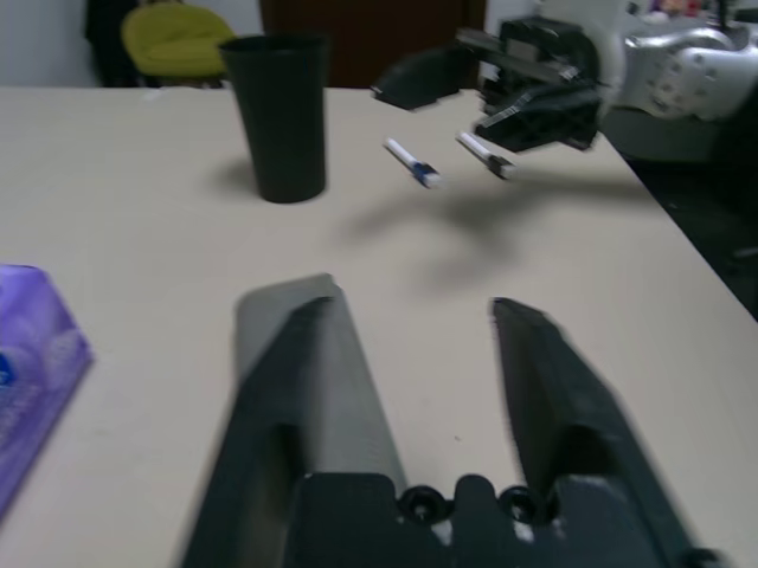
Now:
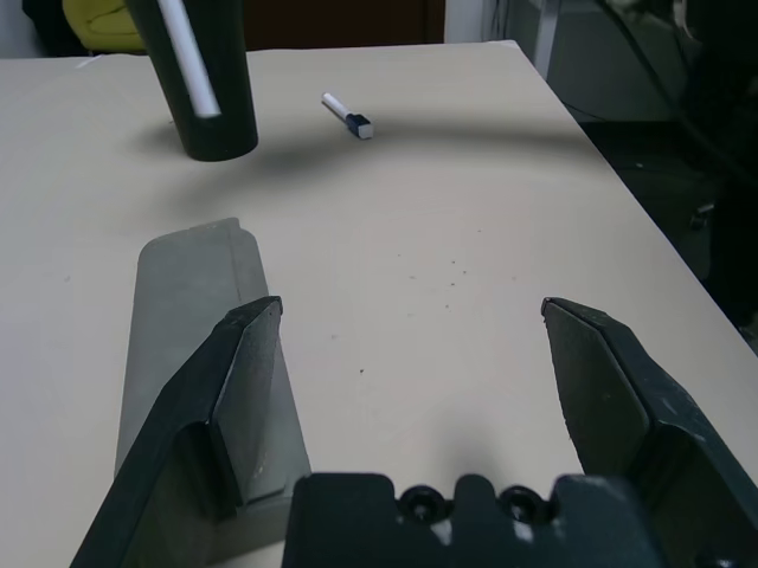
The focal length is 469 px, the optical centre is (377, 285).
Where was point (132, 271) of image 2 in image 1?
[222, 316]
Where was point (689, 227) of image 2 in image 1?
[725, 271]
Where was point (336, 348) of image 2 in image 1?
[430, 409]
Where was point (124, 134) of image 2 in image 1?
[199, 171]
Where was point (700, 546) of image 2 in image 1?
on the gripper
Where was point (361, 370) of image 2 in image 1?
[457, 435]
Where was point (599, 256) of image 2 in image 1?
[680, 327]
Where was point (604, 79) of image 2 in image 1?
[639, 118]
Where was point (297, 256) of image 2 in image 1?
[381, 309]
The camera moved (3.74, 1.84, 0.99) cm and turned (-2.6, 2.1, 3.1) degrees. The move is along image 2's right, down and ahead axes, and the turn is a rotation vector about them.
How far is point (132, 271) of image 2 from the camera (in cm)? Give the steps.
In image 1: (222, 316)
Lens distortion: small
With the camera's turn undone = (222, 316) rotated by (2.6, -2.1, -3.1) degrees = (204, 304)
Shift in x = 204 - 132 = 72 px
Pixels from centre = 204 - 377 = -173 px
Depth = (focal length × move right - pixels from centre × move ahead) / shift = (469 × 3.74 - (-173) × 0.99) / 72 = (1754.06 - (-171.27)) / 72 = 1925.33 / 72 = 26.7 cm
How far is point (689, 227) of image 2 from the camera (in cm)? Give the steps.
In image 1: (725, 271)
Lens distortion: small
With the camera's turn undone = (725, 271) rotated by (2.6, -2.1, -3.1) degrees = (698, 232)
Shift in x = 698 - 689 = 9 px, too small to triangulate
Depth ≈ 164.9 cm
